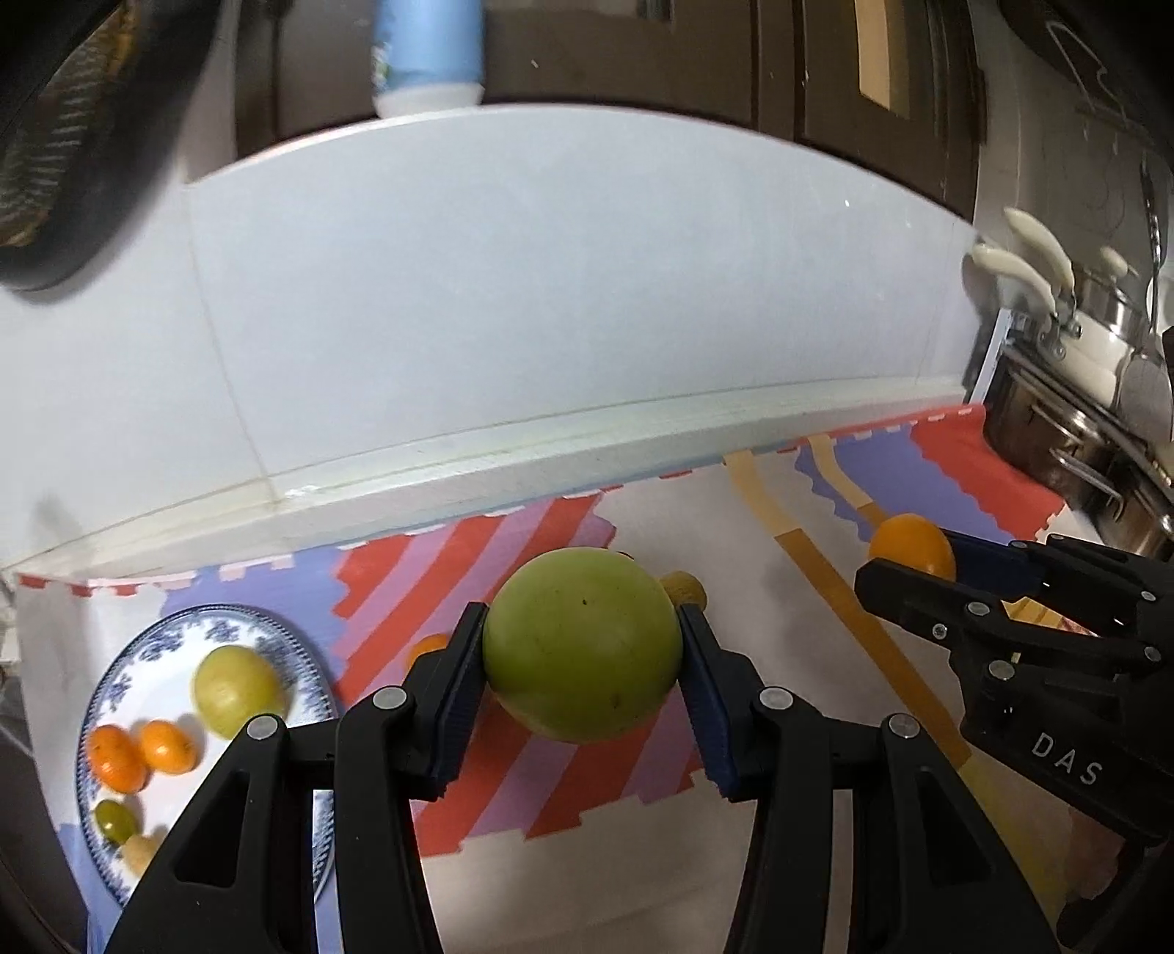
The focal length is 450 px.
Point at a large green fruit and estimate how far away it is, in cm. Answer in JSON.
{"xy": [580, 650], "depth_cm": 8.9}
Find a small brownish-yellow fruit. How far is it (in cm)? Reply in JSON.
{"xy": [682, 588], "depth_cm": 22.3}
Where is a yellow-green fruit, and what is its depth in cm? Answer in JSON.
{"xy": [234, 684], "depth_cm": 14.7}
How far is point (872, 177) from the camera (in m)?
0.219
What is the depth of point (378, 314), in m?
0.203
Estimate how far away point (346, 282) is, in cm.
18.6
